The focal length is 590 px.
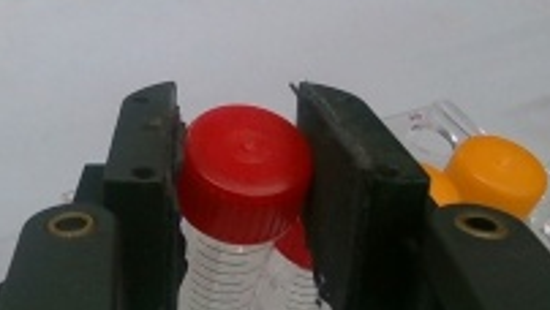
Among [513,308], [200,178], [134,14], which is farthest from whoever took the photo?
[134,14]

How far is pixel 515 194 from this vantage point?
0.143 metres

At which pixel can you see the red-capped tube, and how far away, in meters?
[240,208], 0.095 meters

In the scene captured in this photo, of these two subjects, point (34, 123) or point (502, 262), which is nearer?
point (502, 262)

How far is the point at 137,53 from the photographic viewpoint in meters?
0.344

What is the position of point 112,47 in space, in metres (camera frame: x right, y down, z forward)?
(-0.098, -0.065, 0.344)

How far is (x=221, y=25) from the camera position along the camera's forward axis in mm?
381

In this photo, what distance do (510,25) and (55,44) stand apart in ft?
1.047

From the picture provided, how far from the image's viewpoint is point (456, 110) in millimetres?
244

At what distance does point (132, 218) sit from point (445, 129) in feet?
0.590

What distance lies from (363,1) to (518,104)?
127mm

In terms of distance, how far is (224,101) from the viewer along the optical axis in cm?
32.9

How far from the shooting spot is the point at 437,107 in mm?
243

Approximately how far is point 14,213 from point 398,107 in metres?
0.221

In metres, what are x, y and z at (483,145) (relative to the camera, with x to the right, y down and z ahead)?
(0.048, -0.003, 0.150)

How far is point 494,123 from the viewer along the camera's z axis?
363 mm

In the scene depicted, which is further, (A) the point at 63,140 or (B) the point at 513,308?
(A) the point at 63,140

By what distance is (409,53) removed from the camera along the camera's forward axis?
1.317 ft
